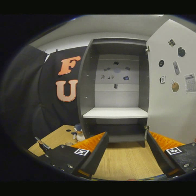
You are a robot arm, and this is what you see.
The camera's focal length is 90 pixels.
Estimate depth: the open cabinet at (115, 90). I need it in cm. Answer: 73.8 cm
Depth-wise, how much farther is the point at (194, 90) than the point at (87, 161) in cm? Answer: 3.5 cm
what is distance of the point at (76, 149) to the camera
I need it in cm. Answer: 8.3 cm
